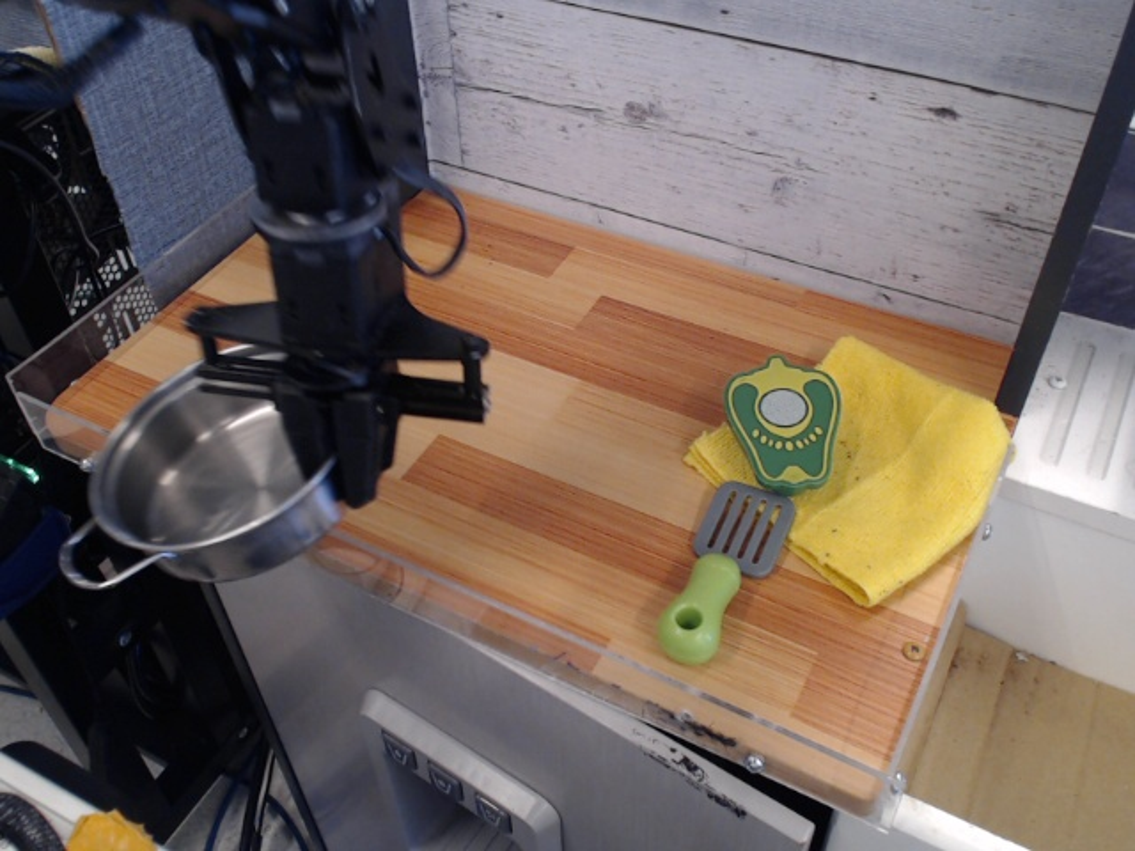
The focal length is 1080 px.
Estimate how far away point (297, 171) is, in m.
0.313
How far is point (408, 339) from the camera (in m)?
0.354
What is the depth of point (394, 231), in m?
0.364
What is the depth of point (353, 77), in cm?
29.2
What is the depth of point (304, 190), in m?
0.316
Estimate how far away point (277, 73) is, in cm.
33.0
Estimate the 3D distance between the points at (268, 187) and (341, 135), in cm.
3.0
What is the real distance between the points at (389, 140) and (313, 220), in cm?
3.3
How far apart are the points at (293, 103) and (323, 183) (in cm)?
2.3
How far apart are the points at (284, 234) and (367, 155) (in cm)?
3.4
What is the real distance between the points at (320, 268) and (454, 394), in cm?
6.2
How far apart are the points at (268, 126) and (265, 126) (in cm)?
0.1
